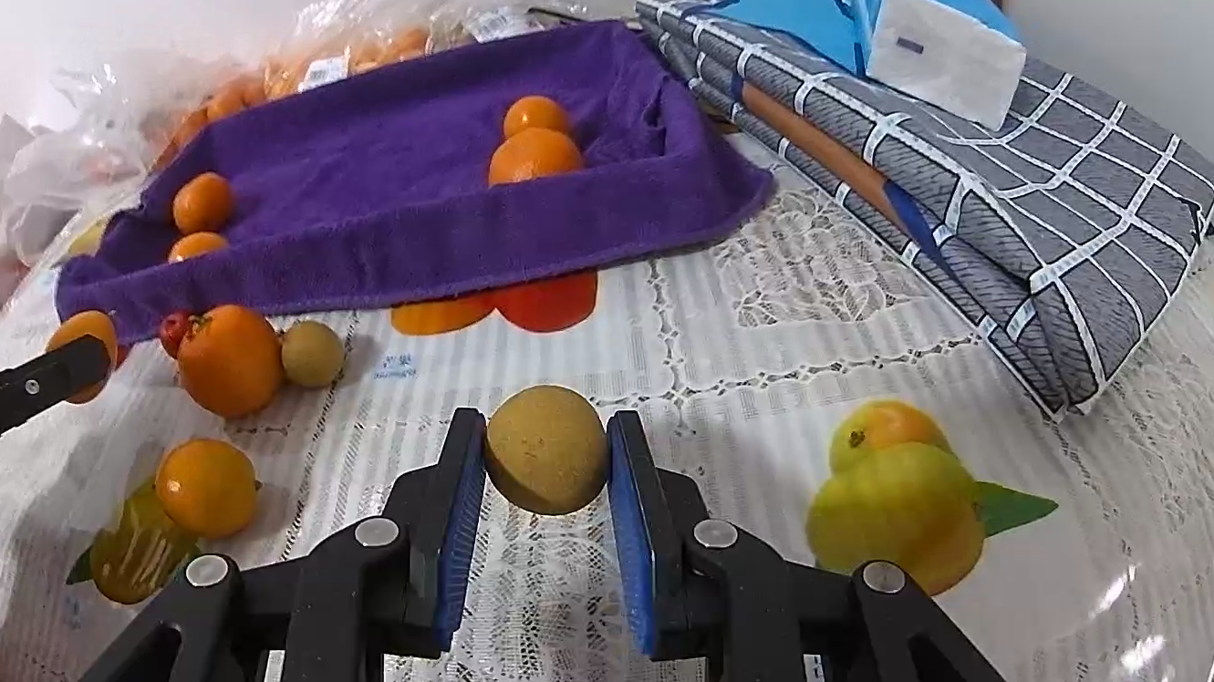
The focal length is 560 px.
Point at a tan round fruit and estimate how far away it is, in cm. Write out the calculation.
Position in the image: (547, 459)
Edge pixels: (487, 450), (608, 450)
Span in pixels = 608 - 487 = 121 px
Physical span: about 2.4 cm
Distance = focal length * physical span / span in pixels = 560 * 2.4 / 121 = 11.1 cm
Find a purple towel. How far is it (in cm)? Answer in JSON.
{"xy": [360, 180], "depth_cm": 30.5}
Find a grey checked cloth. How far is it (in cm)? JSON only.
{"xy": [1024, 209], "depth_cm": 15.4}
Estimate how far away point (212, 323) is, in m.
0.178
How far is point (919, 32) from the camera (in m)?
0.213
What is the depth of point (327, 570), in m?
0.067
